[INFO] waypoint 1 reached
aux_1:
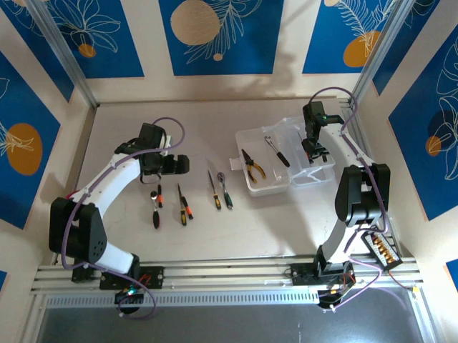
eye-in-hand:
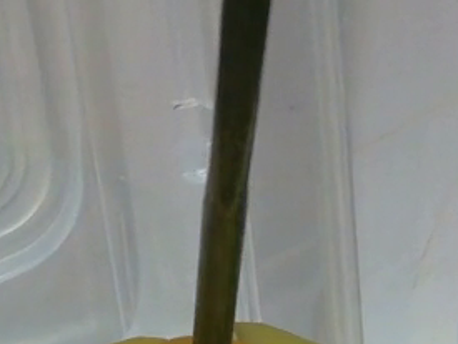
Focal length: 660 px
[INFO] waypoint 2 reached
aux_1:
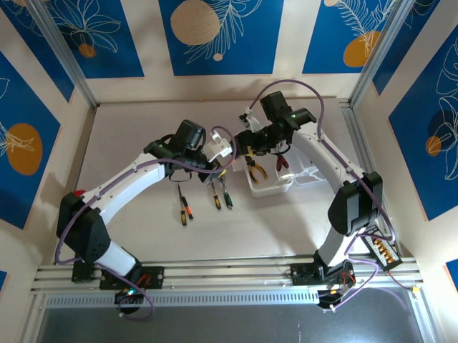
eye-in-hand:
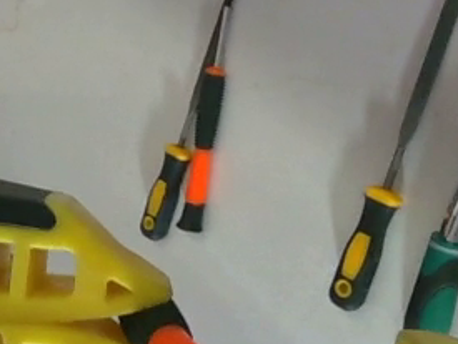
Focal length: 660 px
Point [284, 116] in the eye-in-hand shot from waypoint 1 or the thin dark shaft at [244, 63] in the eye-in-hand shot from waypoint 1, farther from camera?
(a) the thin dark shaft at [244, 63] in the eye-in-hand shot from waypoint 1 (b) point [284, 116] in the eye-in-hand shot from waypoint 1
(b)
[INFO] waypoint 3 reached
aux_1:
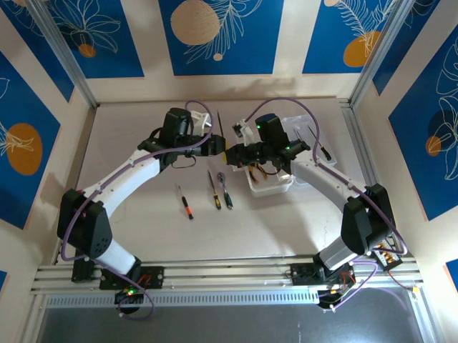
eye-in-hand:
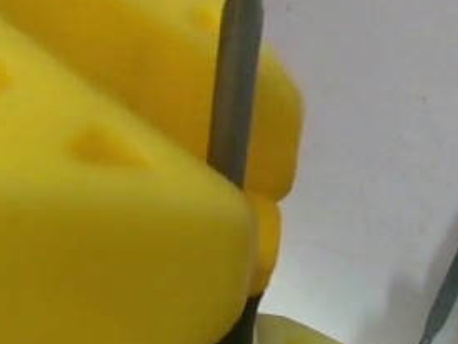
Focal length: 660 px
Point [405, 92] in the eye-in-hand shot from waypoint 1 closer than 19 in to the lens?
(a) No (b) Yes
(b)
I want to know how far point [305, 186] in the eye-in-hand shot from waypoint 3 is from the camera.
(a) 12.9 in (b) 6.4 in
(a)
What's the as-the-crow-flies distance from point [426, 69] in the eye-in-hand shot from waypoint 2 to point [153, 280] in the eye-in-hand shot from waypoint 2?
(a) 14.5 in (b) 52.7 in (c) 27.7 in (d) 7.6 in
(d)
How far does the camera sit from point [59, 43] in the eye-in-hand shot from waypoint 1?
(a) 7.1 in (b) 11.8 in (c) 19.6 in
(a)
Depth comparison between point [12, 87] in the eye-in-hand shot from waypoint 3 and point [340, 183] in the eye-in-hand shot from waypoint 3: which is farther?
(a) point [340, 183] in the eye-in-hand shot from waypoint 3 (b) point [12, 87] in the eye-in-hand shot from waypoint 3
(a)
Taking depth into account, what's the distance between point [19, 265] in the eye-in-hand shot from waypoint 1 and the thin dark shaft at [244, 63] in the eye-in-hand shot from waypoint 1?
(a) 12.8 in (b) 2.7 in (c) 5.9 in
(c)
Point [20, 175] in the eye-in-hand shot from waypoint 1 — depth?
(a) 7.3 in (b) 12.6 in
(a)
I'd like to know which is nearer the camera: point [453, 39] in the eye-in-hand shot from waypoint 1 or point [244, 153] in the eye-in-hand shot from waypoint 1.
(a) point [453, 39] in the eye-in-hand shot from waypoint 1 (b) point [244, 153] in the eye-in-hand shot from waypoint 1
(b)
